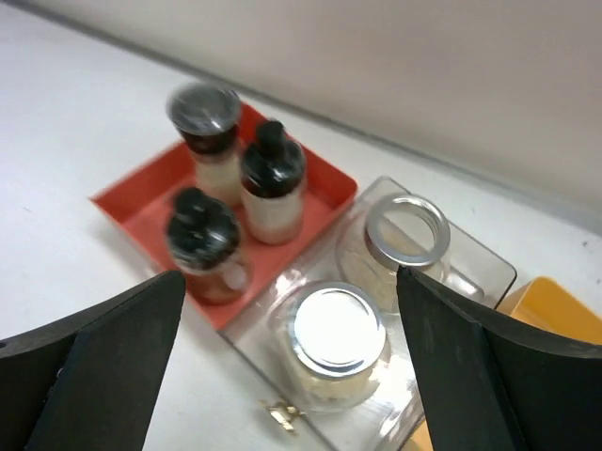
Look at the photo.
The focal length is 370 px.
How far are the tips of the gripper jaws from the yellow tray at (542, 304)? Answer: Estimated at 12.7in.
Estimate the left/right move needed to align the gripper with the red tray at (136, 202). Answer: Approximately 6.8in left.
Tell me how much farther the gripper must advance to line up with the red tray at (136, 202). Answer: Estimated 7.8in.
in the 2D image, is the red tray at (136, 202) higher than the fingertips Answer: Yes.
